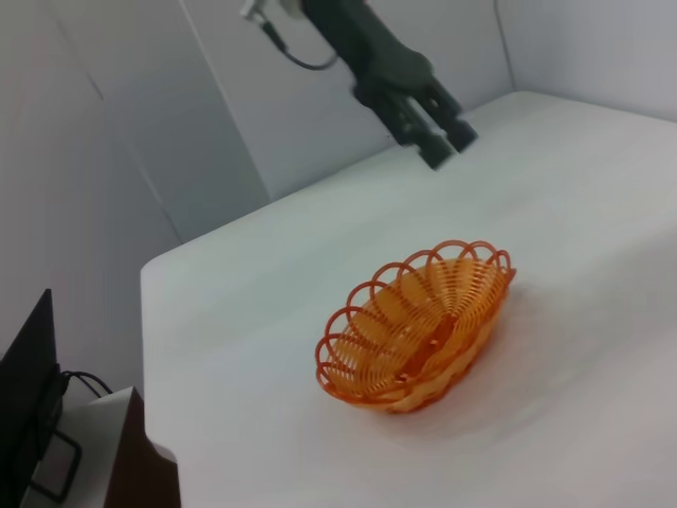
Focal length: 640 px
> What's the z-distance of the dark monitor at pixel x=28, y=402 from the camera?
Roughly 32.1 inches.
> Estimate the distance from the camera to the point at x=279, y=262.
Roughly 28.7 inches.
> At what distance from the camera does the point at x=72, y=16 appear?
Roughly 41.5 inches.
